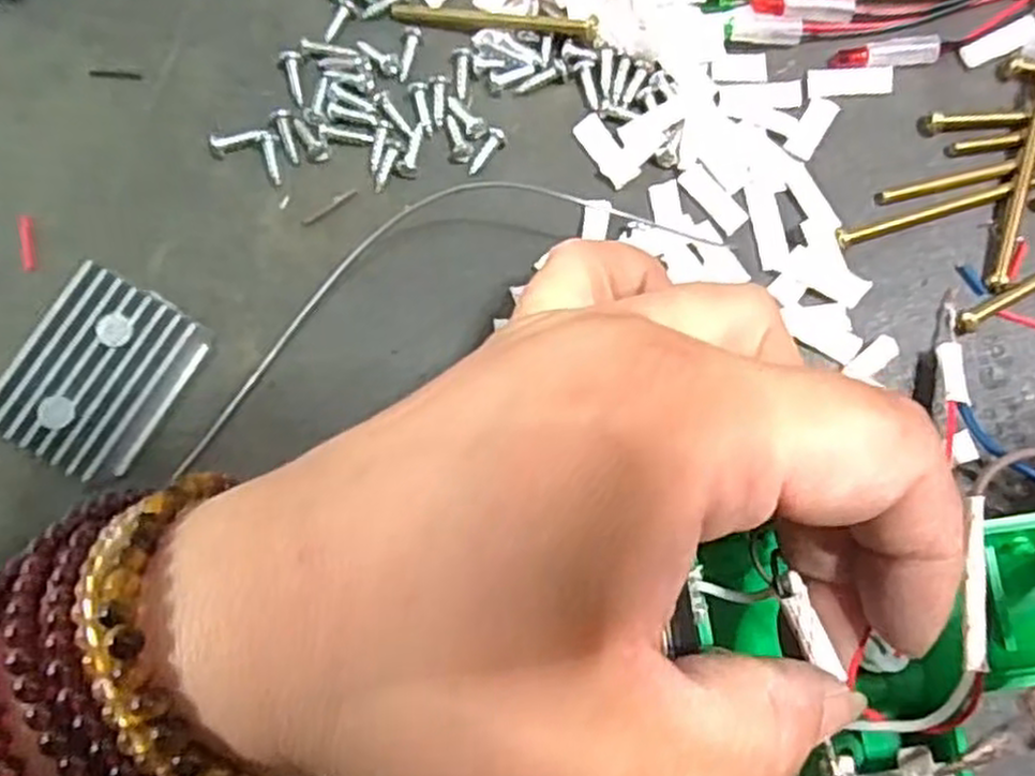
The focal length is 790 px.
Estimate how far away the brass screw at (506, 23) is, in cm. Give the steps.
Endpoints: (391, 13), (597, 33)
Physical size: about 5.5 cm
Size in the image = sqrt((597 - 391)^2 + (33 - 13)^2) = 207 px
Distance = focal length * physical size / size in the image = 790 * 5.5 / 207 = 21.0 cm
